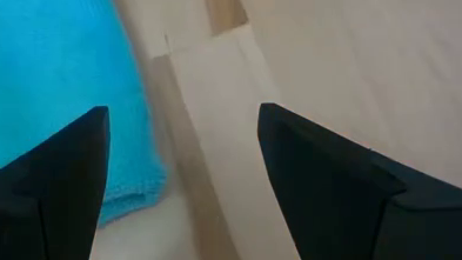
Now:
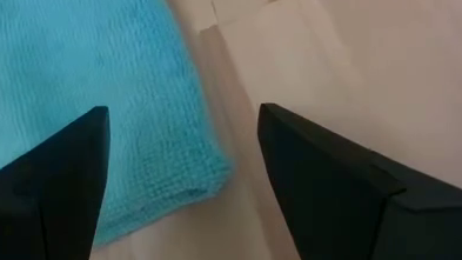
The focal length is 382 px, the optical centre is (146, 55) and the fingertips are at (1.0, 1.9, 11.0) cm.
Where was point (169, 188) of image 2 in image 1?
[111, 192]
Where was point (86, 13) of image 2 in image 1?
[55, 37]
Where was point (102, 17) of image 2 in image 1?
[69, 41]
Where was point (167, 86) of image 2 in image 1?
[119, 104]
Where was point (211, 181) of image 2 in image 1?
[146, 187]
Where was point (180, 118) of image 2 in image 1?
[127, 132]
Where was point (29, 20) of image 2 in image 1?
[4, 41]
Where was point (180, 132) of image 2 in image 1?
[126, 144]
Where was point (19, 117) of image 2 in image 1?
out of view
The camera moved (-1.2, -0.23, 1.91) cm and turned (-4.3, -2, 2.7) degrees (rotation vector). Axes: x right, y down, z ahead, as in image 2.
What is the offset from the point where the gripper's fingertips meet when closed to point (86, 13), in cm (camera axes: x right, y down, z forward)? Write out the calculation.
Match in image 1: (55, 37)
Lens distortion: small
Without the rotation = (55, 37) rotated by (4.3, 2, -2.7) degrees = (67, 12)
Shift in x = 67 - 86 = -19 px
Pixels from centre = 67 - 146 = -79 px
Depth = (focal length * move right - pixels from centre * move ahead) / shift = (382 * (-1.2) - (-79) * 1.91) / (-19) = (-458.4 - (-150.89)) / (-19) = -307.51 / (-19) = 16.2 cm
Right of the camera = (x - centre x) * depth / focal length = (86 - 146) * 16.2 / 382 = -2.5 cm
Down from the camera = (y - centre y) * depth / focal length = (13 - 55) * 16.2 / 382 = -1.8 cm
From the fingertips = (right, down, depth) - fingertips = (-2.5, -1.8, 16.2) - (1.0, 1.9, 11.0) = (-3.5, -3.7, 5.2) cm
Between the fingers? no
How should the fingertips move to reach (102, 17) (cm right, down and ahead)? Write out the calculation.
Match in image 1: (69, 41)
Lens distortion: small
Without the rotation = (69, 41) rotated by (4.3, 2, -2.7) degrees = (81, 16)
Shift in x = 81 - 102 = -21 px
Pixels from centre = 81 - 146 = -65 px
Depth = (focal length * move right - pixels from centre * move ahead) / shift = (382 * (-1.2) - (-65) * 1.91) / (-21) = (-458.4 - (-124.15)) / (-21) = -334.25 / (-21) = 15.9 cm
Right of the camera = (x - centre x) * depth / focal length = (102 - 146) * 15.9 / 382 = -1.8 cm
Down from the camera = (y - centre y) * depth / focal length = (17 - 55) * 15.9 / 382 = -1.6 cm
From the fingertips = (right, down, depth) - fingertips = (-1.8, -1.6, 15.9) - (1.0, 1.9, 11.0) = (-2.8, -3.5, 4.9) cm
Between the fingers? no
